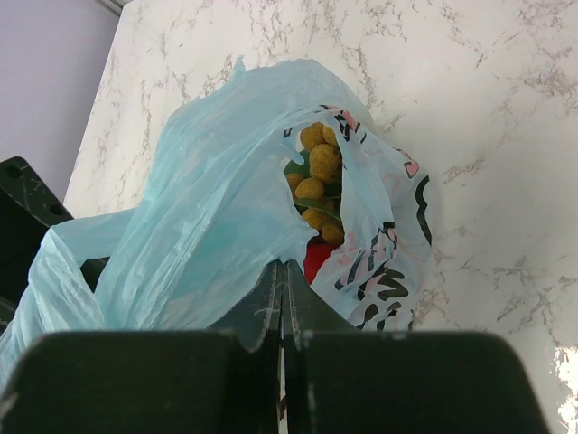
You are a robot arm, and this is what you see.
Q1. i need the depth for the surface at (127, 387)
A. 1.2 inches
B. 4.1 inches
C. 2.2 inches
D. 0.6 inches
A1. A.

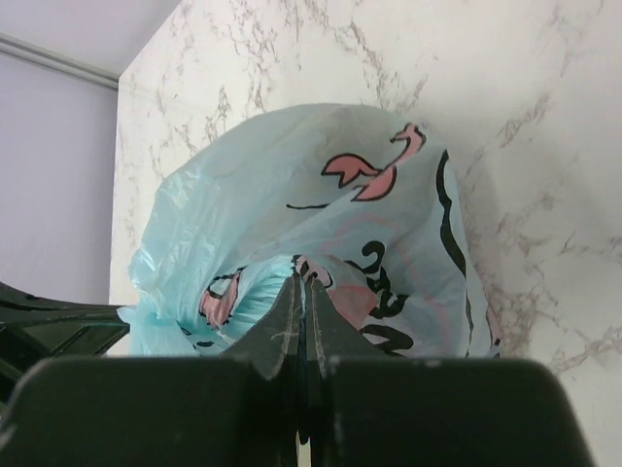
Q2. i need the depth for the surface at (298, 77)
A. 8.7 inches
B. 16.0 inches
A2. B.

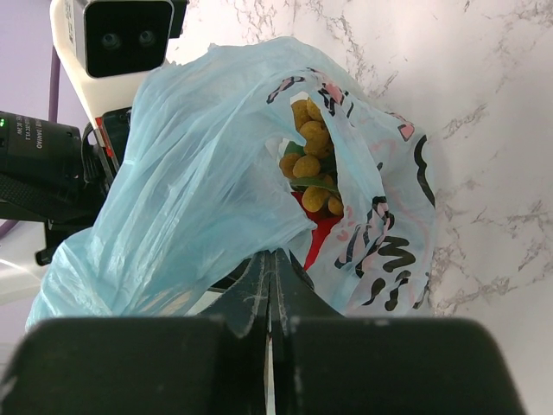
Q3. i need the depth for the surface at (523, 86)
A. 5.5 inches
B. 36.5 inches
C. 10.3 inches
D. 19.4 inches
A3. C.

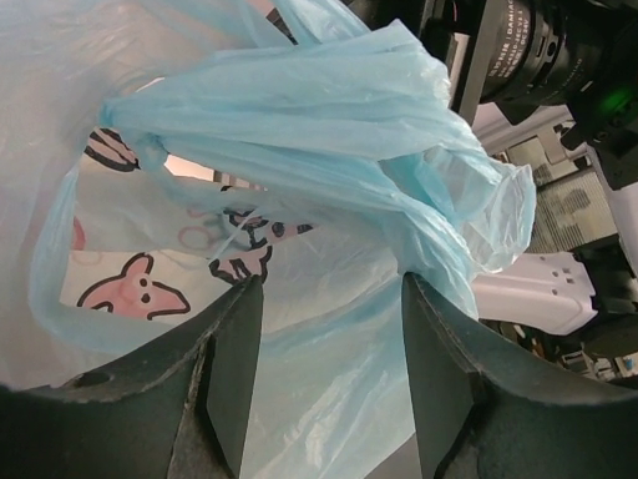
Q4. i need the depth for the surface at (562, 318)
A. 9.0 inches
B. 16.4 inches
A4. B.

